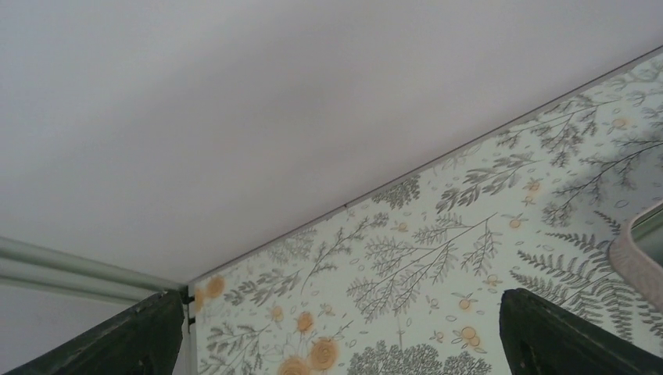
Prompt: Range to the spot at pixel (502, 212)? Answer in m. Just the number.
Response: 0.322

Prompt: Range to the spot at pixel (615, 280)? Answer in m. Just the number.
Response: 0.263

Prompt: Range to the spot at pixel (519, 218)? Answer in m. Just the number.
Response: 0.313

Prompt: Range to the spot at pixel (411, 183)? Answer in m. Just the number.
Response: 0.378

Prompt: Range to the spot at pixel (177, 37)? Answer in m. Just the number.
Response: 0.211

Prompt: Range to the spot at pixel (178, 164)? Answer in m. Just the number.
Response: 0.301

